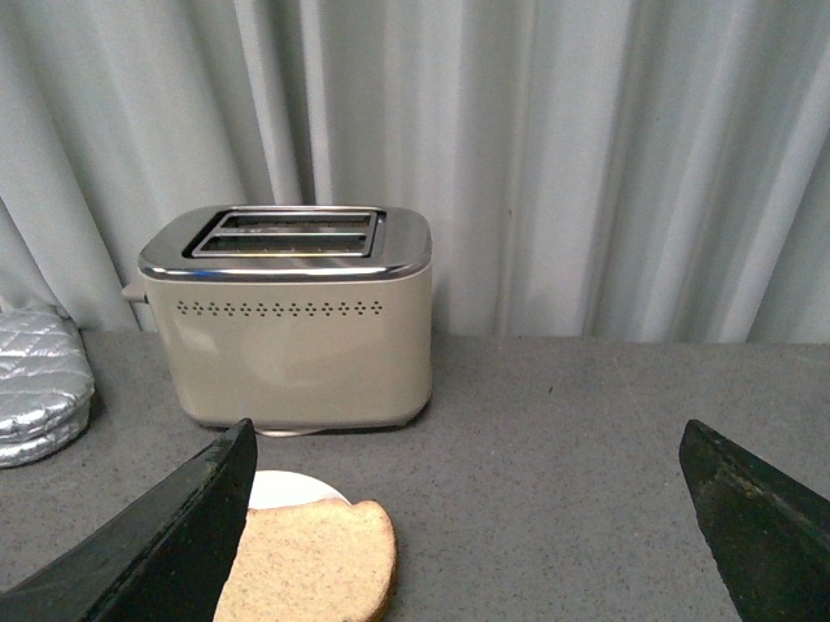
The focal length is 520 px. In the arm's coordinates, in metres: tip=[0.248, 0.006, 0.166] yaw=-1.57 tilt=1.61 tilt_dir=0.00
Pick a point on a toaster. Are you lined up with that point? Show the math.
Toaster: pixel (292, 311)
Going straight down, the gripper lands: below the image
Gap right in the image: about -0.114 m
Gap up in the image: about 0.300 m
Image right, in the arm's axes = (cos(yaw), sin(yaw)) = (cos(-1.57), sin(-1.57)) = (0.001, -1.000)
Image up, in the arm's axes = (-sin(yaw), cos(yaw)) = (1.000, 0.001)
Move = gap right * image right + gap up * image up = -0.114 * (0.001, -1.000) + 0.300 * (1.000, 0.001) = (0.300, 0.114) m
New position = tip + move = (0.248, 0.006) + (0.300, 0.114) = (0.548, 0.120) m
Distance to move = sqrt(0.300^2 + 0.114^2) = 0.321 m
Lined up (within 0.02 m)? 0.321 >= 0.02, so no
